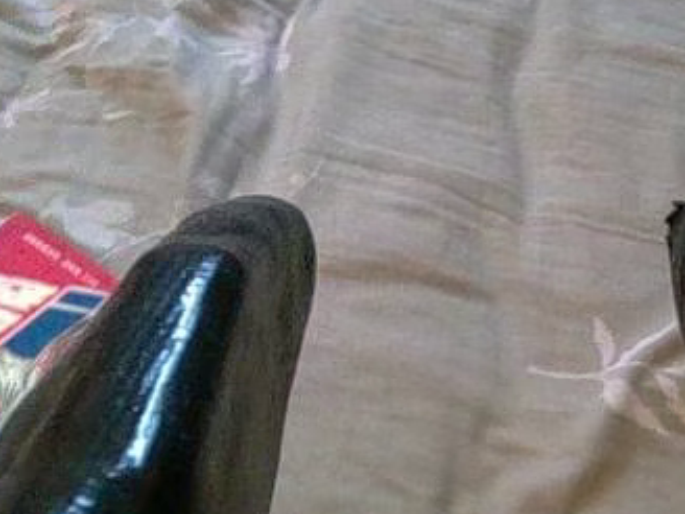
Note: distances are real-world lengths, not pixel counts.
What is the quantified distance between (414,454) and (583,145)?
21.4 centimetres

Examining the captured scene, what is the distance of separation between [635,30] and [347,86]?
0.649 feet

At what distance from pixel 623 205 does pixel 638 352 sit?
0.304 ft

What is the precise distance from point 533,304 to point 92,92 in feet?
0.859

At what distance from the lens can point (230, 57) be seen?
0.498 meters

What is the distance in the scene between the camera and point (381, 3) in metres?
0.533

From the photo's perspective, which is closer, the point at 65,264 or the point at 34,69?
the point at 65,264

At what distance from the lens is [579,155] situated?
1.528 ft

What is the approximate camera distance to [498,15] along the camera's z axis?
1.746 feet

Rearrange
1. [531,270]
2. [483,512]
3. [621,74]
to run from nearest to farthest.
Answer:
[483,512], [531,270], [621,74]

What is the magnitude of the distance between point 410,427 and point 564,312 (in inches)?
3.91

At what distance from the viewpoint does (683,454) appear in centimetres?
36.0

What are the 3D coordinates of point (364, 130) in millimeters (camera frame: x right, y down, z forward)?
(12, -70, 470)

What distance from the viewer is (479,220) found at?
0.436m

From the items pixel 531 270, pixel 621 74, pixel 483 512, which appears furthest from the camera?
pixel 621 74

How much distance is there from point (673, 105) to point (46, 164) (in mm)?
353

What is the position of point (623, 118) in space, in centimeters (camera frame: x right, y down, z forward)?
(16.6, -8.3, 48.5)

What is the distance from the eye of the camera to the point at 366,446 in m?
0.360

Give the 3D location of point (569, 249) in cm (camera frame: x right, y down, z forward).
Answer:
(11.7, -0.4, 42.7)

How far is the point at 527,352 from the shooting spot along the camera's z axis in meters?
0.390

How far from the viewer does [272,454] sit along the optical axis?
8.2cm

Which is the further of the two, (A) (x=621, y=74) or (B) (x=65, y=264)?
(A) (x=621, y=74)
